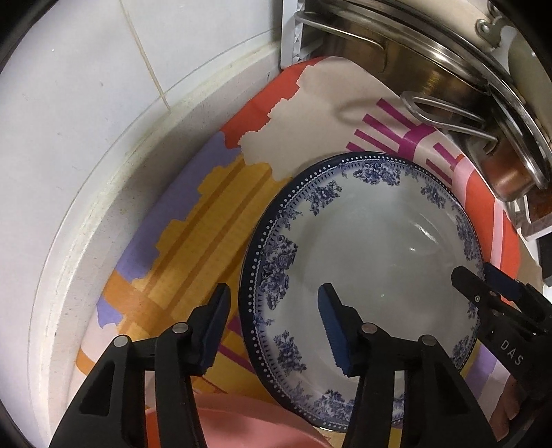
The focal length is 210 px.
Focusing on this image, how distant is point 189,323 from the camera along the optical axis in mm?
81

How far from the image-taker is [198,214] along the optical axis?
0.146 metres

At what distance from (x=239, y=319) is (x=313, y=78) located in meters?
0.220

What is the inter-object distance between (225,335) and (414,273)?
5.85 inches

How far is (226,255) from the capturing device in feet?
0.465

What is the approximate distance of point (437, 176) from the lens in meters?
0.166

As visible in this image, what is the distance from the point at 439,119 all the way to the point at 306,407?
21.7cm

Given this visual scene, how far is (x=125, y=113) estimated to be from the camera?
0.311ft

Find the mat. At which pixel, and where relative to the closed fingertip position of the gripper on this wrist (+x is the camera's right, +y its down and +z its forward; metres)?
(207, 206), offset (-0.048, -0.055, 0.017)

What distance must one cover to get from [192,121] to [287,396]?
20.4 centimetres

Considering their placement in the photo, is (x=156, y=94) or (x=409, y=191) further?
(x=409, y=191)

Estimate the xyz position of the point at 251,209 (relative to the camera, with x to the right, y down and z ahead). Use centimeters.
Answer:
(-1.6, -1.8, 15.0)

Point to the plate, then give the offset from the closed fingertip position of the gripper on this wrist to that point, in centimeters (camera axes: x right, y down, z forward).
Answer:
(362, 248), offset (6.4, -2.5, 1.2)

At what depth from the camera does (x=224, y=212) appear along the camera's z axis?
14.8cm

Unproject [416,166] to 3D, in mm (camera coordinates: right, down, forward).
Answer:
(127, -61, 151)

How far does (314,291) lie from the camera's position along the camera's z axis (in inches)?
5.27

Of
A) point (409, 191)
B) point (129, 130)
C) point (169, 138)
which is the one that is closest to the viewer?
point (129, 130)

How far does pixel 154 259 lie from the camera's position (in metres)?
0.135

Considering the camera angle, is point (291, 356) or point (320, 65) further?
point (320, 65)
